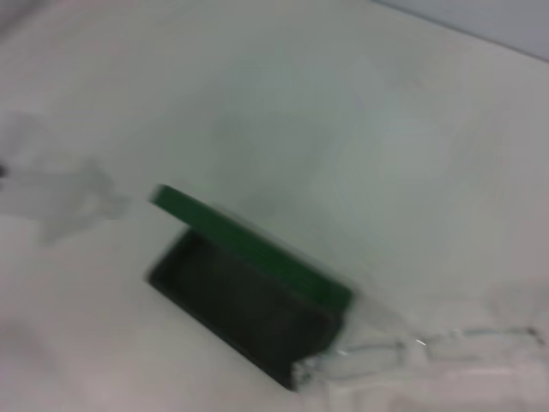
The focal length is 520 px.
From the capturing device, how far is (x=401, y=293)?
0.370 meters

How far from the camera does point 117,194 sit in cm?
49.3

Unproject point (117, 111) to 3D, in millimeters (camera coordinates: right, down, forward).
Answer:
(-175, -103, 560)

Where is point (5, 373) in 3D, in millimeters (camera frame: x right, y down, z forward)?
(-219, 133, 417)

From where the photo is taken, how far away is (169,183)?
0.483 m

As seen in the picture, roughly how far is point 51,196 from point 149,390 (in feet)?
0.776

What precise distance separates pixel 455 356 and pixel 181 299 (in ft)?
0.670

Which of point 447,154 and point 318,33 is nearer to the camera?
point 447,154

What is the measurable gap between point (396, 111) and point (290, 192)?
0.395 ft

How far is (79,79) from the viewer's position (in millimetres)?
610

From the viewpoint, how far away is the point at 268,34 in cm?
56.6

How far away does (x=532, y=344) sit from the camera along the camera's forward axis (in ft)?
1.085

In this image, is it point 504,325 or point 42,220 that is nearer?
point 504,325

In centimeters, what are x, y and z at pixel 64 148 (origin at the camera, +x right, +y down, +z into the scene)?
(-22.6, -6.2, 54.9)

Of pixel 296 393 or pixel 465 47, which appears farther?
pixel 465 47

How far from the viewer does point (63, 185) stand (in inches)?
20.41

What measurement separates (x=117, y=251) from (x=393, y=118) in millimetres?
268

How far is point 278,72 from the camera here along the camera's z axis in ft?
1.733

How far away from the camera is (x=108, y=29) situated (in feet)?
2.127

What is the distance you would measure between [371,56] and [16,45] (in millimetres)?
465

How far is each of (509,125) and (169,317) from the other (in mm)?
311
